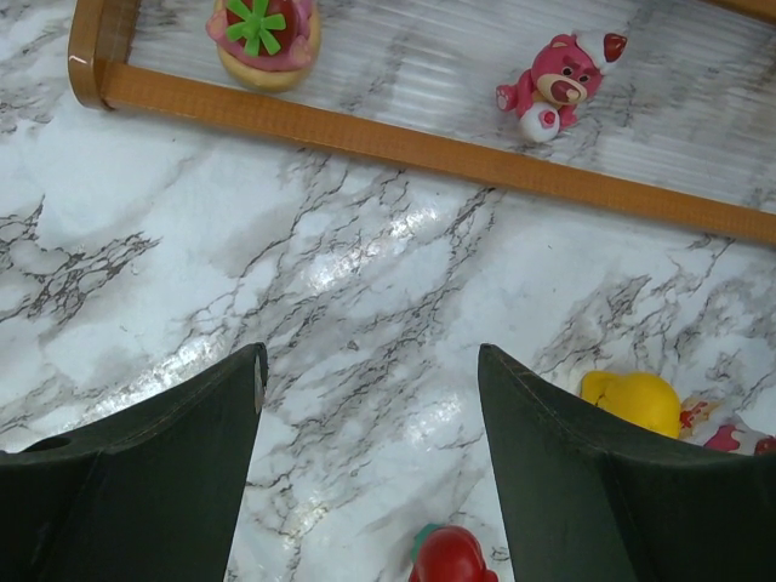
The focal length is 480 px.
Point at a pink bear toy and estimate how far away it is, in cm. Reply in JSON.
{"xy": [564, 75], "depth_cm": 24.4}
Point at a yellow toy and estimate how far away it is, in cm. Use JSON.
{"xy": [639, 397], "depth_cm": 25.7}
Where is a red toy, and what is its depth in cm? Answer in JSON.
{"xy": [449, 554], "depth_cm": 22.7}
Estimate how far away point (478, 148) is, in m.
0.274
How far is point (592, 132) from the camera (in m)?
0.319
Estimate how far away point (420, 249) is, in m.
0.284
